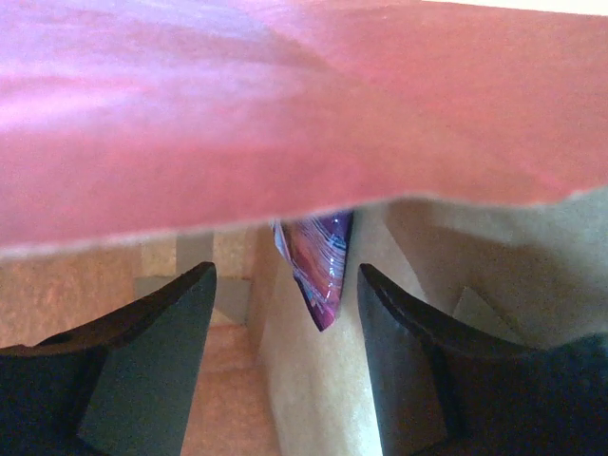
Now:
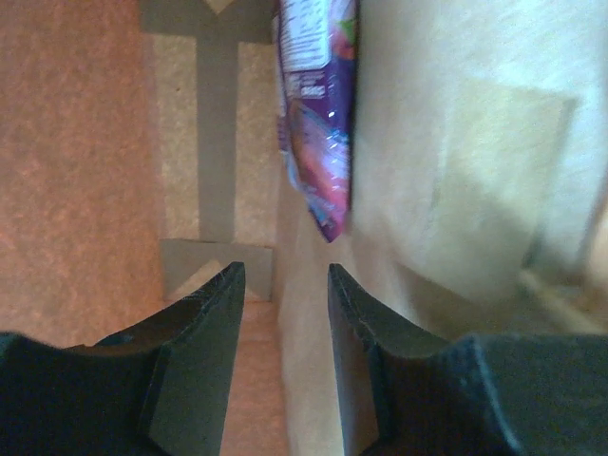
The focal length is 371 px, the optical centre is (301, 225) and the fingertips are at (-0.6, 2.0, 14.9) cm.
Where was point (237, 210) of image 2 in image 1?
[216, 247]
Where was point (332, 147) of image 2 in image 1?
[330, 249]
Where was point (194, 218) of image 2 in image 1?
[170, 257]
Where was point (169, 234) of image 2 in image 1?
[144, 272]
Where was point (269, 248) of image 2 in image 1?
[246, 279]
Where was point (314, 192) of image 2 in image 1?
[306, 277]
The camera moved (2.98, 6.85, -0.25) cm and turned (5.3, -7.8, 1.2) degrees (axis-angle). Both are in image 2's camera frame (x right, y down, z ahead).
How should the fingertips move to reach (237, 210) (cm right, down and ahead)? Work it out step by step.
Same point in image 1: (216, 247)
Lens distortion: small
Corrected for the turn = (216, 247) rotated by (-5.3, 7.8, -1.2) degrees = (268, 282)
Disparity in y = 282 - 210 = 72 px
Pixels from centre = 282 - 225 = 57 px
Depth = (focal length × move down - pixels from centre × move ahead) / disparity = (371 × 6.85 - 57 × (-0.25)) / 72 = (2541.35 - (-14.25)) / 72 = 2555.6 / 72 = 35.5 cm
Right of the camera = (x - centre x) × depth / focal length = (237 - 301) × 35.5 / 371 = -6.1 cm
Down from the camera = (y - centre y) × depth / focal length = (210 - 225) × 35.5 / 371 = -1.4 cm
From the fingertips = (right, down, depth) - fingertips = (-6.1, -1.4, 35.5) - (-0.6, 2.0, 14.9) = (-5.5, -3.4, 20.6) cm
Is that point where the fingertips would close? no
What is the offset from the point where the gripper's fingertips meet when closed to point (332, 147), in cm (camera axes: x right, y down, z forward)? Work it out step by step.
Same point in image 1: (330, 249)
Lens distortion: small
Corrected for the turn = (330, 249) rotated by (-5.3, 7.8, -1.2) degrees = (383, 283)
Disparity in y = 283 - 147 = 136 px
Pixels from centre = 283 - 225 = 58 px
Depth = (focal length × move down - pixels from centre × move ahead) / disparity = (371 × 6.85 - 58 × (-0.25)) / 136 = (2541.35 - (-14.5)) / 136 = 2555.85 / 136 = 18.8 cm
Right of the camera = (x - centre x) × depth / focal length = (332 - 301) × 18.8 / 371 = 1.6 cm
Down from the camera = (y - centre y) × depth / focal length = (147 - 225) × 18.8 / 371 = -4.0 cm
From the fingertips = (right, down, depth) - fingertips = (1.6, -4.0, 18.8) - (-0.6, 2.0, 14.9) = (2.2, -6.0, 3.9) cm
Is that point where the fingertips would close? no
